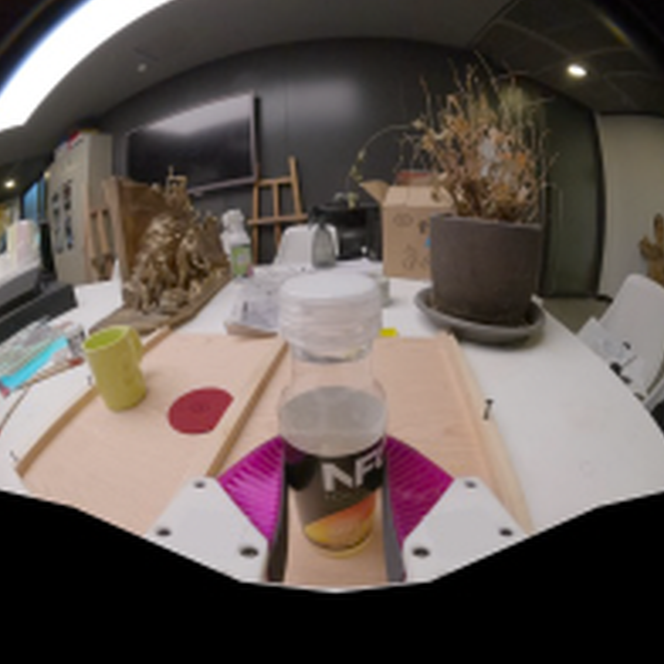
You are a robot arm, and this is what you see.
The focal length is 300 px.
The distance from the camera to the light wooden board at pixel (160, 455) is 10.1 inches.
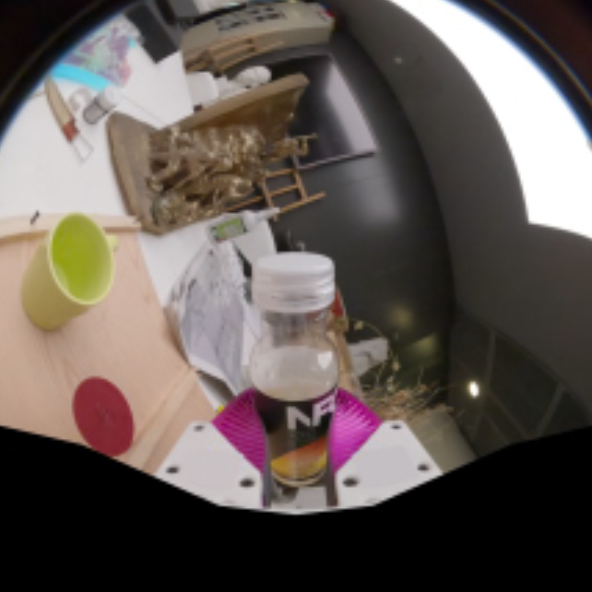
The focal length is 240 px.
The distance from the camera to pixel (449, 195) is 79.9 inches.
